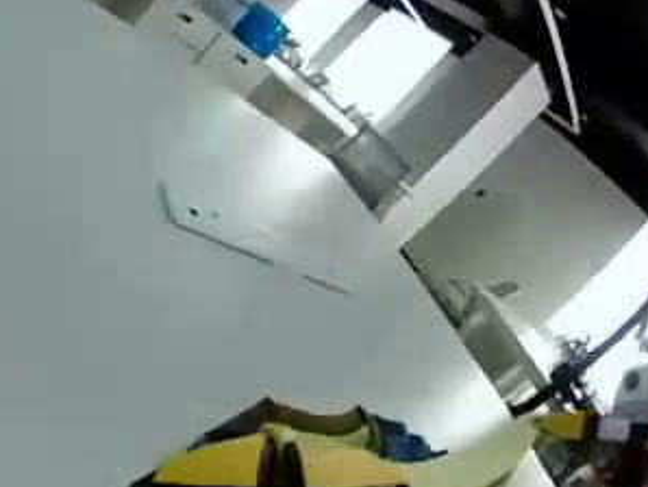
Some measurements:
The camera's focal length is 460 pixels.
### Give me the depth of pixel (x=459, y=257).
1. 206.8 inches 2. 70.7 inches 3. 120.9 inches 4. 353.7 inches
1.

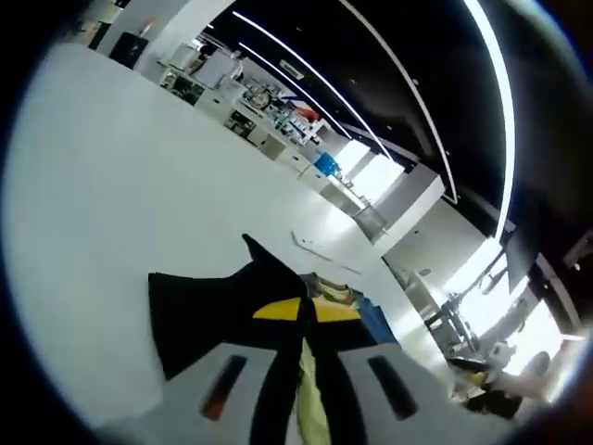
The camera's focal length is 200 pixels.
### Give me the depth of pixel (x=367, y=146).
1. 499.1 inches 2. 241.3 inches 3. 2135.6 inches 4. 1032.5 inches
2.

